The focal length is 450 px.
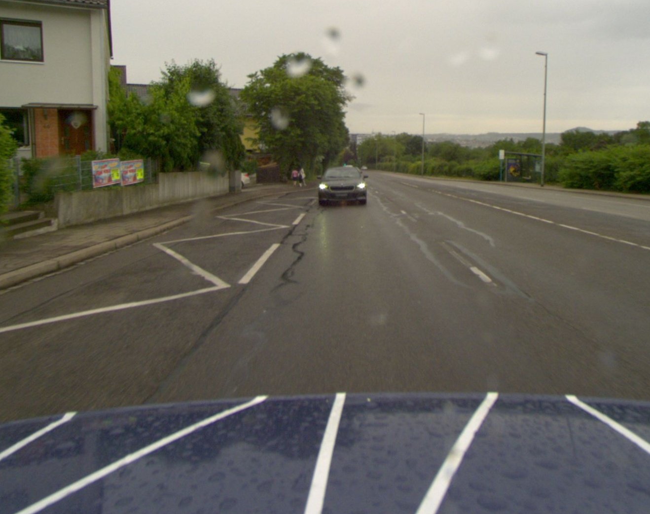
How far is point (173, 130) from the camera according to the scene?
14581 millimetres

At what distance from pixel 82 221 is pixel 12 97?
5.89m

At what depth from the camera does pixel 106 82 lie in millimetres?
16022

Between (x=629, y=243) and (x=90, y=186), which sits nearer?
(x=629, y=243)

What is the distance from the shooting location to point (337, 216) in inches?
564

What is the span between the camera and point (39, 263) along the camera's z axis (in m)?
7.74

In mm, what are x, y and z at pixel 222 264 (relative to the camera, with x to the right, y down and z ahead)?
(-1766, 85, 7982)

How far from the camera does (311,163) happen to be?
142ft

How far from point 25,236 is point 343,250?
6550 mm

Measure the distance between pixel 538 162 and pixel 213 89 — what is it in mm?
31814

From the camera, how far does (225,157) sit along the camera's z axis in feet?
70.5

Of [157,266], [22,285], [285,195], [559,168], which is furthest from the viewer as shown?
[559,168]

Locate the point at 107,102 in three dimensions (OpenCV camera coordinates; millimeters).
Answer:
(-8346, -5912, 16681)

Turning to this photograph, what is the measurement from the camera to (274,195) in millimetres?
25128

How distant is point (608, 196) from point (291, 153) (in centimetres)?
2208

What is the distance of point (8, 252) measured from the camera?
28.4 ft

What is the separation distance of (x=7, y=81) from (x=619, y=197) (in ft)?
90.1

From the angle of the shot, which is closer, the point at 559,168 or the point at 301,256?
the point at 301,256

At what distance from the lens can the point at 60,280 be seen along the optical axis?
743cm

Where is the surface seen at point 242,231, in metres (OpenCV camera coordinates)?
(-2.07, -0.70, 11.57)

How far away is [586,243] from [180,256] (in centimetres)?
778

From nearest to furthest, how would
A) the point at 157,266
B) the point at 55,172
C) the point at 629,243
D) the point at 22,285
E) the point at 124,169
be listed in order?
the point at 22,285 < the point at 157,266 < the point at 629,243 < the point at 55,172 < the point at 124,169

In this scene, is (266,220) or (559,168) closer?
(266,220)
